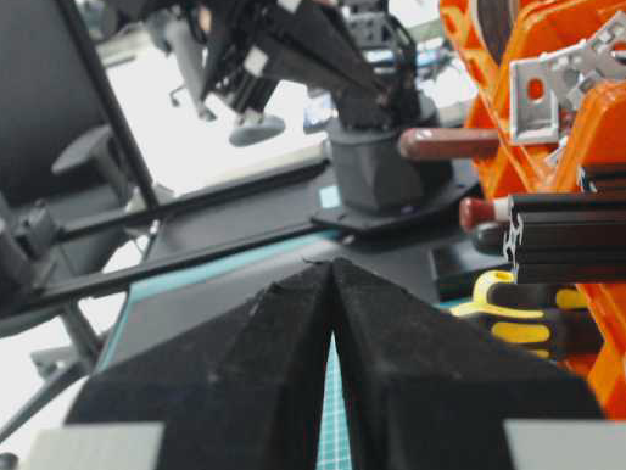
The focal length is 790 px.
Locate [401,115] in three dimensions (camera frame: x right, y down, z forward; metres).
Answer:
(0.079, -0.107, 0.707)

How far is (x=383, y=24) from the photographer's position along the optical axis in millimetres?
660

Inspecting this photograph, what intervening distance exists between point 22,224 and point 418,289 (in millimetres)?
484

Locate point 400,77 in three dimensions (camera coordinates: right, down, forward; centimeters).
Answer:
(7.5, -13.5, 68.2)

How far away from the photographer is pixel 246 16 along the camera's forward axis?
0.48 m

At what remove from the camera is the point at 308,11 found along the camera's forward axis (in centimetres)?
47.6

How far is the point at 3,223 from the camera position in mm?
830

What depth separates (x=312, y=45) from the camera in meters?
0.48

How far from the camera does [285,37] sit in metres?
0.48

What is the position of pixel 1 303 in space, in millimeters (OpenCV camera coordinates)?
(-322, 71, 820)

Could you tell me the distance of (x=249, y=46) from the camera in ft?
1.61

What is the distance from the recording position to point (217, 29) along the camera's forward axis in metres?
0.49

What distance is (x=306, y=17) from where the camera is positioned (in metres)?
0.48
